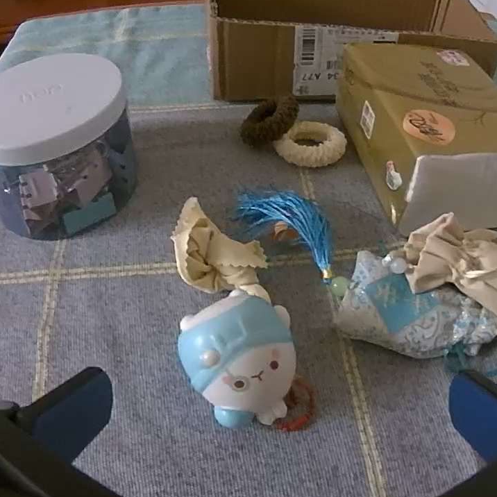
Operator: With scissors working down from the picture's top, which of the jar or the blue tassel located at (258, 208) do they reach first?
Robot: the jar
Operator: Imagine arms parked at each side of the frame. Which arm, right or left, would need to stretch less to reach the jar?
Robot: left
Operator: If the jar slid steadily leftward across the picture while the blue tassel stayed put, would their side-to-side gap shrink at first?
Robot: no
